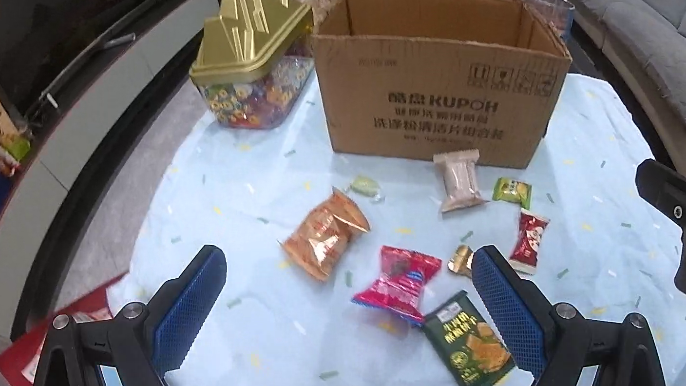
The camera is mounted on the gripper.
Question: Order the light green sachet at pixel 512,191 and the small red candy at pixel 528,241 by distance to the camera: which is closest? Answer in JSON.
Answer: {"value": "small red candy"}

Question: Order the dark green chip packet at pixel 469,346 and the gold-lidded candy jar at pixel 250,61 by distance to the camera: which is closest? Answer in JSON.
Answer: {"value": "dark green chip packet"}

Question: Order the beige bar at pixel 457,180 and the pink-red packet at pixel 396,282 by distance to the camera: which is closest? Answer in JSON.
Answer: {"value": "pink-red packet"}

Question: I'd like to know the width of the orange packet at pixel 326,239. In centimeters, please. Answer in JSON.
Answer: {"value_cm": 4.7}

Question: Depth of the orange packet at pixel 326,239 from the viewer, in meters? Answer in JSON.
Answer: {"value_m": 0.251}

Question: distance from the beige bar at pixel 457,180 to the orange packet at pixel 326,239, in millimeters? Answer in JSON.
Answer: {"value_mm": 137}

